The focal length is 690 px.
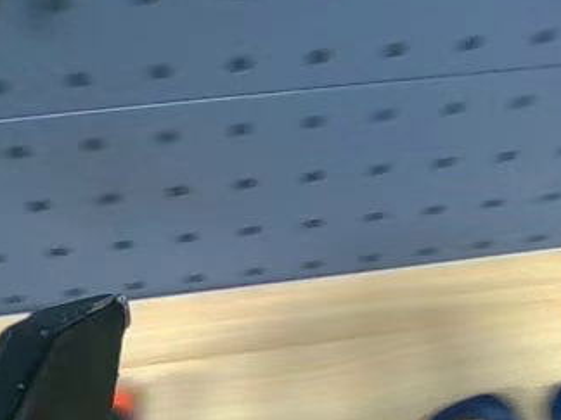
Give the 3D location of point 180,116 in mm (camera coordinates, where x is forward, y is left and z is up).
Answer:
(246, 35, 33)

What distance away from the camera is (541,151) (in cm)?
28.6

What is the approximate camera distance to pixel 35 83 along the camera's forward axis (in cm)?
22.7

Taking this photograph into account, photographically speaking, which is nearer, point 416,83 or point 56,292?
point 416,83

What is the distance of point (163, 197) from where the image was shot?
275mm

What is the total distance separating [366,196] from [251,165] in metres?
0.053

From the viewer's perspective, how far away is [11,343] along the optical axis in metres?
0.079

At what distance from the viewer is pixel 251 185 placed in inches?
10.92

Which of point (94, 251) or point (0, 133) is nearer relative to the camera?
point (0, 133)

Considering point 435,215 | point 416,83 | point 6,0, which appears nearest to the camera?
point 6,0

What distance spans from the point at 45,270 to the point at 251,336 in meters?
0.096

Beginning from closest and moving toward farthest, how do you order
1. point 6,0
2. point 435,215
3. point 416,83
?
point 6,0 → point 416,83 → point 435,215

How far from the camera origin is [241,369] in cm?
26.3

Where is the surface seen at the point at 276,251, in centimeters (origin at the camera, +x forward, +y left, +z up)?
(30.5, 0.2, -1.9)

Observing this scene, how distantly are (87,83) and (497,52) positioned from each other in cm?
14.2

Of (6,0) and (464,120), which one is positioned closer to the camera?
(6,0)

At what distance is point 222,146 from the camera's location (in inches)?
10.21

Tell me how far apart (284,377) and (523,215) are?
0.448 feet

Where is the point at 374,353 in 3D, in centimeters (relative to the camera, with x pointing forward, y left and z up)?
(26.4, -3.7, -5.7)

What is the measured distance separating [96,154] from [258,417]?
114mm

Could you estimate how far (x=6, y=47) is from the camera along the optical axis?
0.216m

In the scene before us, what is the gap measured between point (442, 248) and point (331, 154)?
0.081m

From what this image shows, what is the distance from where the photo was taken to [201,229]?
0.952 feet
